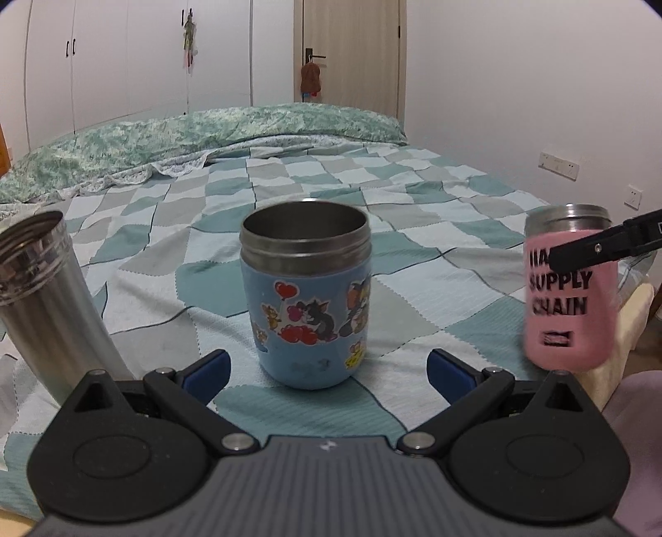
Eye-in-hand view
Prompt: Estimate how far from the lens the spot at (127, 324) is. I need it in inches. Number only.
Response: 9.7

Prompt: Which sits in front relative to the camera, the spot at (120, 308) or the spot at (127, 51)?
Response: spot at (120, 308)

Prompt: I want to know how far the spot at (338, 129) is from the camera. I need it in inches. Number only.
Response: 38.7

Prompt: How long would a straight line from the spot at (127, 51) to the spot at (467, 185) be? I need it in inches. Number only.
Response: 85.0

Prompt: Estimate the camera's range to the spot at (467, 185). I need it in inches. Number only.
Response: 25.7

